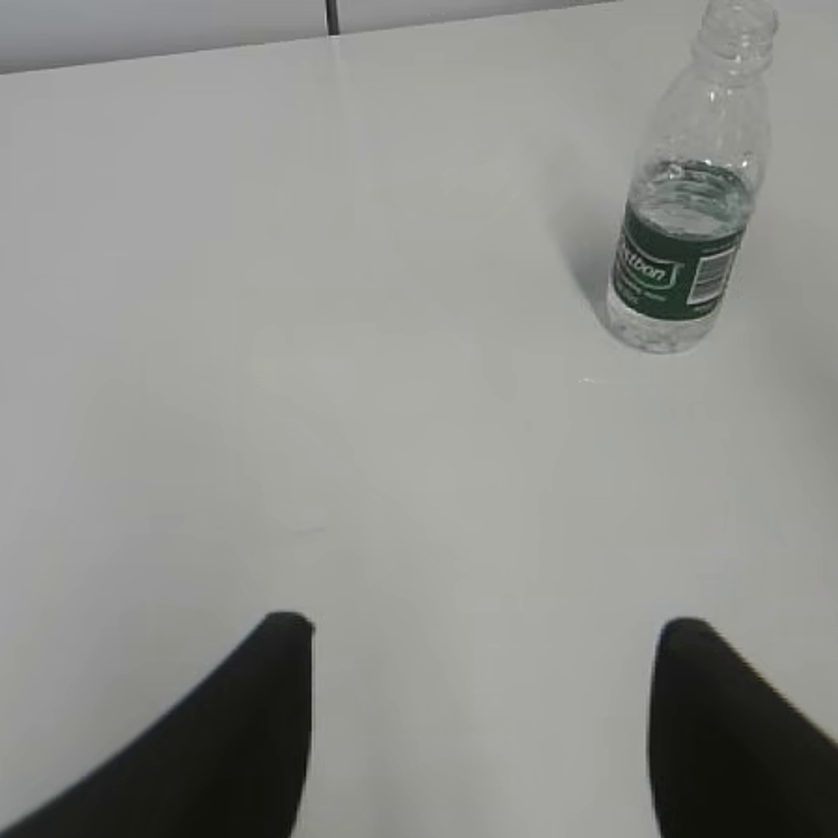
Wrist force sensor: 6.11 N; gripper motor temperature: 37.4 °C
How much distance separates the camera from the bottle @ (685,206) in cm?
Answer: ~40.4cm
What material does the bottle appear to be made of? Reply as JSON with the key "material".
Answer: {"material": "plastic"}
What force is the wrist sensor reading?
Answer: The wrist force sensor reads 6.11 N.
How far does the bottle @ (685,206) sit to either side of the jaws in cm?
Answer: 8.6cm to the right
How much up or down, in gripper terms, separates the jaws' aim from the bottle @ (685,206) in cm?
Answer: 2.0cm up
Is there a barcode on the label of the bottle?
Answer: Yes, there is.
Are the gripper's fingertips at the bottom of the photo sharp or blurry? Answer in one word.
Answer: Blurry
